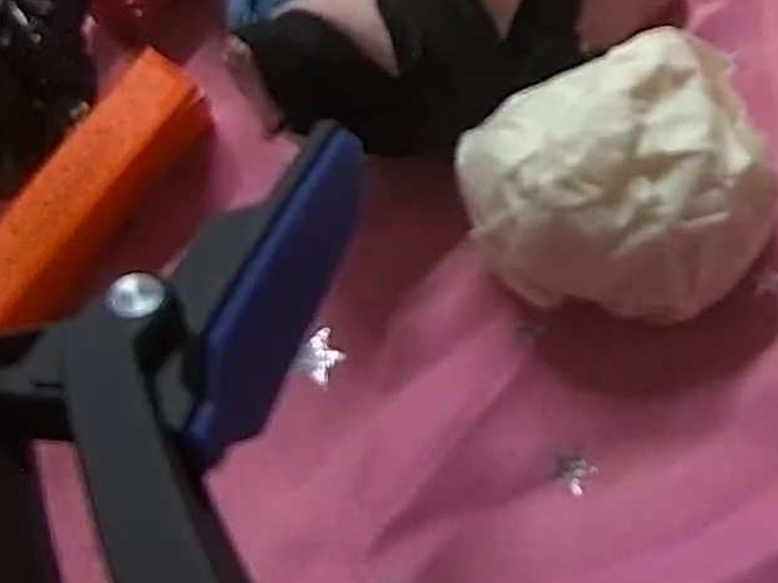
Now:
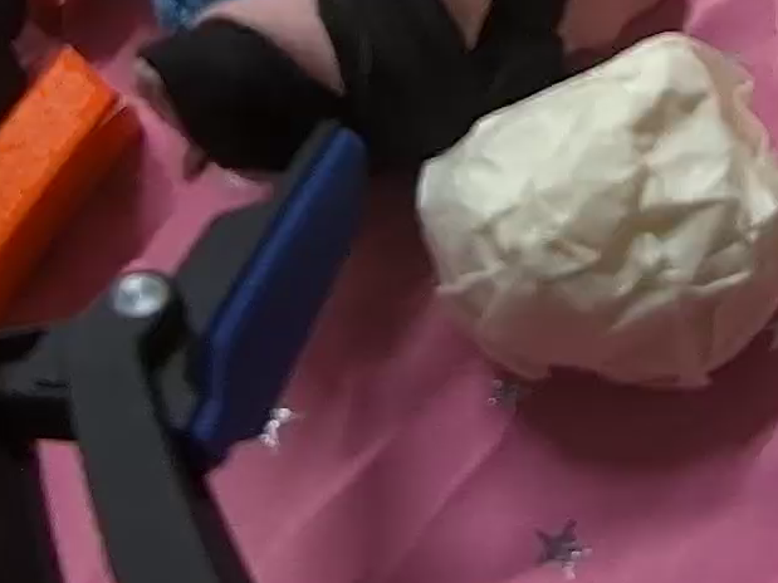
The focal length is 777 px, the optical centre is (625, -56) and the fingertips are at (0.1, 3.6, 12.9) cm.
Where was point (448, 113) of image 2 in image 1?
[484, 91]
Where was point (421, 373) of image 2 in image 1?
[454, 319]
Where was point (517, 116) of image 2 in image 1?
[540, 90]
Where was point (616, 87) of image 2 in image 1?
[619, 64]
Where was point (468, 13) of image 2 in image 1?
[501, 10]
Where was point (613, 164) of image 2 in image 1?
[614, 119]
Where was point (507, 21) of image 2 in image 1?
[533, 18]
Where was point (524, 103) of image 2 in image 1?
[547, 82]
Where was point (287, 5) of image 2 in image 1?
[351, 2]
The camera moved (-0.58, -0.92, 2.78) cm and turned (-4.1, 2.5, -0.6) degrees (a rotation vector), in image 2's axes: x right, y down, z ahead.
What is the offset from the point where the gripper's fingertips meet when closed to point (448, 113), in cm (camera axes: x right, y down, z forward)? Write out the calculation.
In image 1: (484, 91)
Lens distortion: small
Corrected for the turn = (484, 91) rotated by (4.1, -2.5, 0.6) degrees = (449, 33)
Shift in y = 33 - 113 = -80 px
Pixels from centre = 33 - (-56) = 89 px
Depth = (focal length * move down - pixels from centre * move ahead) / shift = (777 * (-0.92) - 89 * 2.78) / (-80) = (-714.84 - 247.42) / (-80) = -962.26 / (-80) = 12.0 cm
Right of the camera = (x - centre x) * depth / focal length = (448 - 625) * 12.0 / 777 = -2.7 cm
Down from the camera = (y - centre y) * depth / focal length = (113 - (-56)) * 12.0 / 777 = 2.6 cm
Offset = (right, down, depth) - fingertips = (-2.7, 2.6, 12.0) - (0.1, 3.6, 12.9) = (-2.8, -1.0, -0.9) cm
Between the fingers? maybe
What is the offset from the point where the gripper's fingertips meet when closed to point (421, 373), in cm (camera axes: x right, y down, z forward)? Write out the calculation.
In image 1: (454, 319)
Lens distortion: too large to triangulate
Estimated depth ~ 11.2 cm
Right of the camera ~ -3.4 cm
Down from the camera ~ 7.2 cm
Offset = (right, down, depth) - fingertips = (-3.4, 7.2, 11.2) - (0.1, 3.6, 12.9) = (-3.5, 3.6, -1.7) cm
Between the fingers? no
